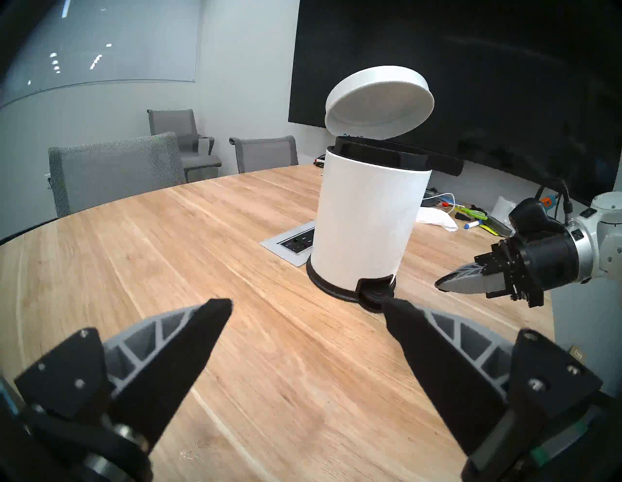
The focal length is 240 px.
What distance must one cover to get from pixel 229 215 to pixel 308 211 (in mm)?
243

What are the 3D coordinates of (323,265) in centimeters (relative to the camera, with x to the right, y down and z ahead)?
(2.5, 4.7, 41.8)

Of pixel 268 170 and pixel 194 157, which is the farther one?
pixel 194 157

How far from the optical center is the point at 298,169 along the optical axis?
123.0cm

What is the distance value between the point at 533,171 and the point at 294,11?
63.59 inches

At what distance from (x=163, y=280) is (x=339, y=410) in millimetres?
344

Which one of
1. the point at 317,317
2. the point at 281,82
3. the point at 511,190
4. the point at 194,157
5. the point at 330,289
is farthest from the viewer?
the point at 194,157

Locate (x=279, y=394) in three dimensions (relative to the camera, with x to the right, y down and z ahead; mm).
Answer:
(-35, 179, 257)

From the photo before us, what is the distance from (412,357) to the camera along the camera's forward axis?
0.277 feet

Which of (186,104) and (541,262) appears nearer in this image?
(541,262)

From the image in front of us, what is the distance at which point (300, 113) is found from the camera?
1366 millimetres

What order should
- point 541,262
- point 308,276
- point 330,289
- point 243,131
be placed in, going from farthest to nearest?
point 243,131, point 308,276, point 330,289, point 541,262

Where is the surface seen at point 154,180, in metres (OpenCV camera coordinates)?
(-0.556, -0.211, 0.789)

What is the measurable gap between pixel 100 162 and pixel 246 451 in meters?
0.89

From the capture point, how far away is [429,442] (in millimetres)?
218

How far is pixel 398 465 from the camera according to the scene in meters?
0.20

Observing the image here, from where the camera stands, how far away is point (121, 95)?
5.554ft

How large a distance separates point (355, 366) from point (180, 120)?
2602 mm

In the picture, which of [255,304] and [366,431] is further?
[255,304]

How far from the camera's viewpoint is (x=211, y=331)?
3.48 inches

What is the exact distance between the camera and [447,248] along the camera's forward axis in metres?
0.64

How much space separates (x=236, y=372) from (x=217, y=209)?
50.1 cm

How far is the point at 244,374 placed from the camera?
27.2cm
